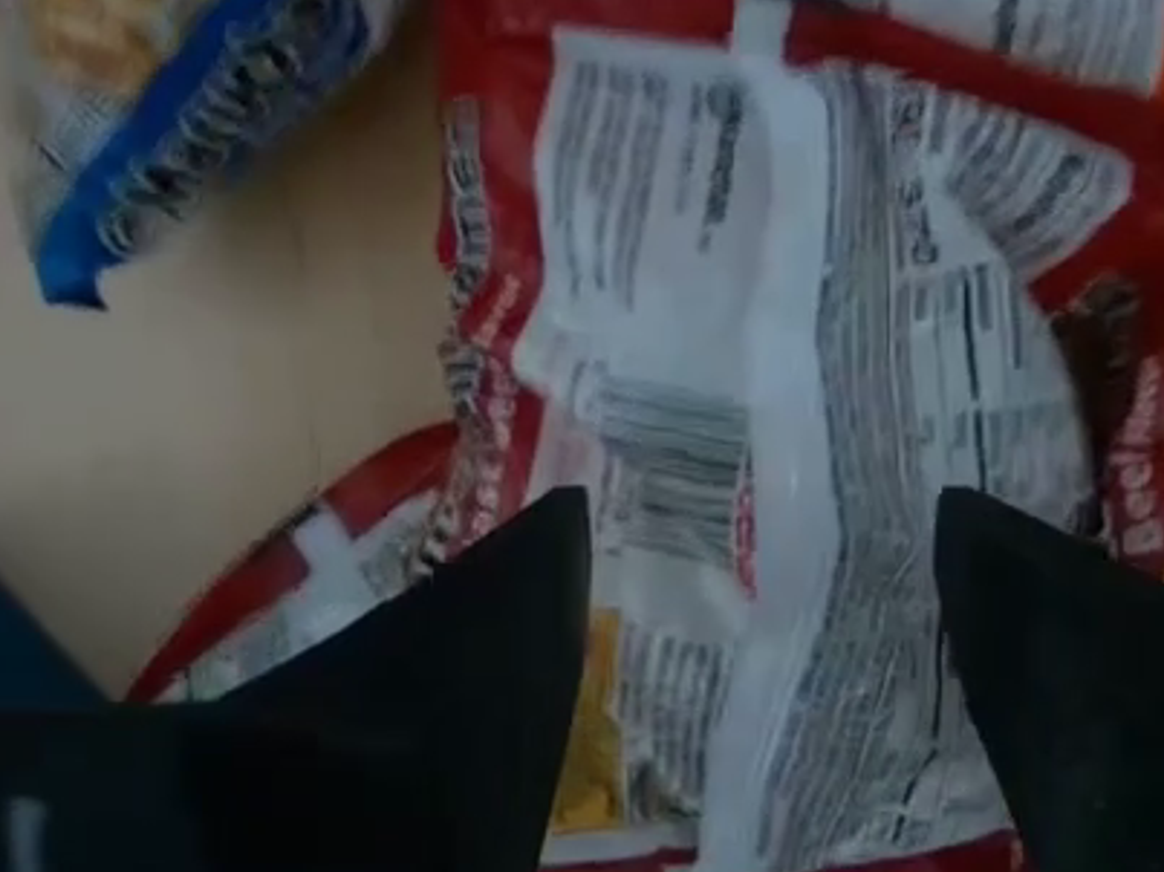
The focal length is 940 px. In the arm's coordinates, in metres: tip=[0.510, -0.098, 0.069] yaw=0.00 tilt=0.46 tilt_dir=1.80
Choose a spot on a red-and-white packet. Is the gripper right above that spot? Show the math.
Red-and-white packet: pixel (775, 342)
Going straight down, the gripper lands at: (784, 528)
Offset right in the image ≈ -0.001 m
Offset up in the image ≈ 0.026 m
Image right, in the arm's axes = (cos(yaw), sin(yaw)) = (cos(0.00), sin(0.00)) = (1.000, 0.000)
Image up, in the arm's axes = (-sin(yaw), cos(yaw)) = (0.000, 1.000)
Move = offset right × image right + offset up × image up = -0.001 × (1.000, 0.000) + 0.026 × (0.000, 1.000) = (-0.001, 0.026) m
Target = tip + move = (0.510, -0.098) + (-0.001, 0.026) = (0.509, -0.072) m
Length of the move = √((-0.001)² + 0.026²) = 0.026 m
Lined up (within 0.02 m)? 0.026 ≥ 0.02, so no
